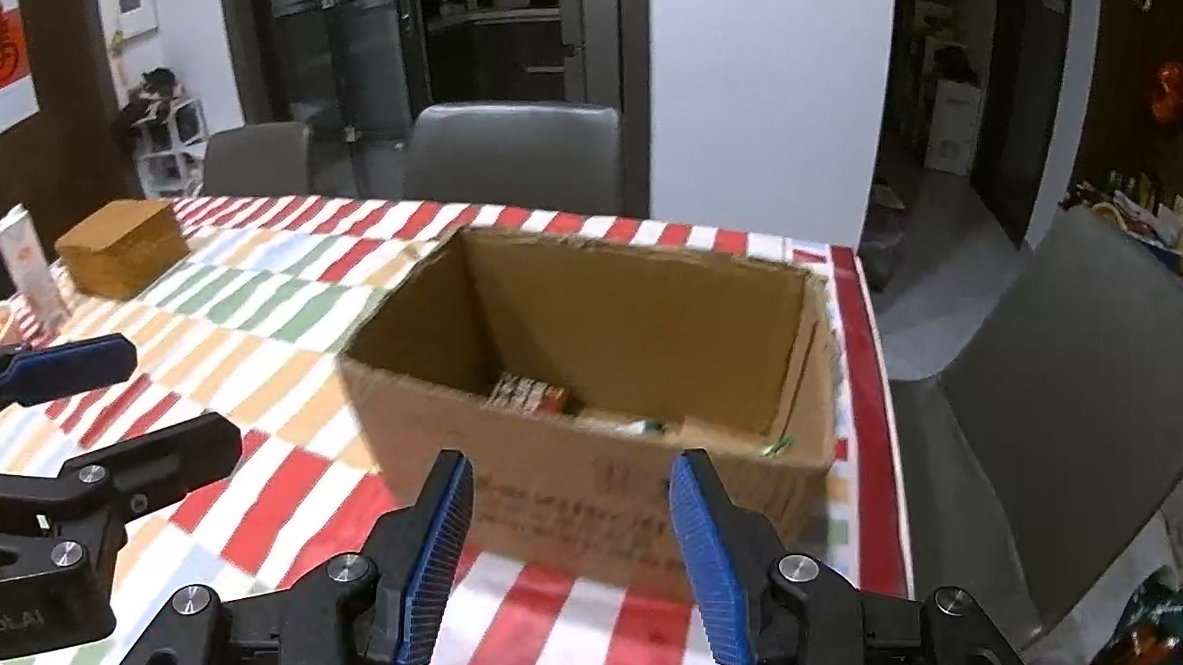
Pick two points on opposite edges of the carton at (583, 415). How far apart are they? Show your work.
Actual size: about 19.3 cm
Opposite edges: (559, 567), (611, 244)
Size in the image = sqrt((611 - 559)^2 + (567 - 244)^2) = 327 px
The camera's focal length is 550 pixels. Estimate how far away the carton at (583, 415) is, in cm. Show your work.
Depth = focal length * actual size / size in the image = 550 * 19.3 / 327 = 32.5 cm
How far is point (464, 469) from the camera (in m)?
0.111
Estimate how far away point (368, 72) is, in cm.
164.4
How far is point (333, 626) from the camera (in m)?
0.062
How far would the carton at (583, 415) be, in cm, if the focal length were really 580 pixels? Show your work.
Depth = focal length * actual size / size in the image = 580 * 19.3 / 327 = 34.2 cm
